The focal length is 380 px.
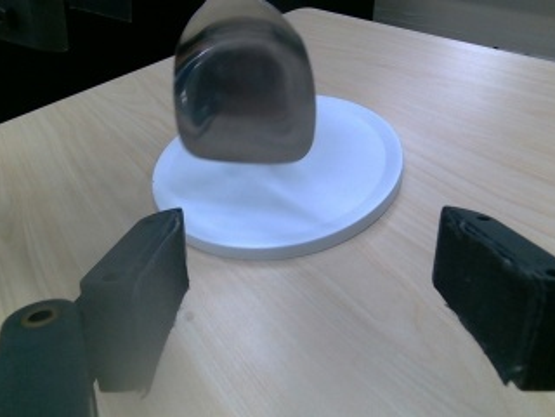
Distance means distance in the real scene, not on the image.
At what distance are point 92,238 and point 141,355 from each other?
260 millimetres

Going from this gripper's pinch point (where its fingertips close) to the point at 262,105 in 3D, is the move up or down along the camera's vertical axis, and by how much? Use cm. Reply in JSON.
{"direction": "up", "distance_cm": 7.1}

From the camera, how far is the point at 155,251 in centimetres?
7.3

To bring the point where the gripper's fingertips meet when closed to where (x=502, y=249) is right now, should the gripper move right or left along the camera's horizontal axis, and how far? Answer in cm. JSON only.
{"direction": "right", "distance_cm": 3.6}

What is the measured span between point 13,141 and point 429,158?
453 millimetres

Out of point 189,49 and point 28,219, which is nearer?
point 189,49

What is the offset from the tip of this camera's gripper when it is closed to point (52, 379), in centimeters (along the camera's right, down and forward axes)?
(-3.8, 1.6, -6.4)

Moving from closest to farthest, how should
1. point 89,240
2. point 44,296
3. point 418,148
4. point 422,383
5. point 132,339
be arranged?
point 132,339 → point 422,383 → point 44,296 → point 89,240 → point 418,148

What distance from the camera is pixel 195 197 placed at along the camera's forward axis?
298 millimetres

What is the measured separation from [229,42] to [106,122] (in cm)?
27.8

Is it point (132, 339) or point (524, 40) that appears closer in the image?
point (132, 339)

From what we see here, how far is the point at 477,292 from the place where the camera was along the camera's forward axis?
79mm

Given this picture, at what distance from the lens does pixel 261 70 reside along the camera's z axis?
0.224 metres

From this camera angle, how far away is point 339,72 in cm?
45.1

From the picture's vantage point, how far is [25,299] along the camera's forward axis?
0.260 m

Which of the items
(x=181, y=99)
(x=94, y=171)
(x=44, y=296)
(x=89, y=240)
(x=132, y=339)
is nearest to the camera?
(x=132, y=339)

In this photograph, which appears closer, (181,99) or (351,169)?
(181,99)

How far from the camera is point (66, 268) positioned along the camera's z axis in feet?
0.908

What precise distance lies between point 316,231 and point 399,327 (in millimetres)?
78

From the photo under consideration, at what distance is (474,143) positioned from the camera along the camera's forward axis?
1.042 feet

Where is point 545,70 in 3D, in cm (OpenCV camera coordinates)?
(28.1, -14.5, 39.2)

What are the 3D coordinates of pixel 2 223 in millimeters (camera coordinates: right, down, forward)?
(-240, 13, 327)

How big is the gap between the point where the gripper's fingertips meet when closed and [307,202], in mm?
163

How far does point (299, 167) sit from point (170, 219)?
22.7 centimetres

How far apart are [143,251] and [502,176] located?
29.0 cm

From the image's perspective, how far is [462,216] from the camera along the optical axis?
8.7cm

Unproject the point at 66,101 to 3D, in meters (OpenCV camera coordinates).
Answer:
(-0.281, -0.143, 0.500)
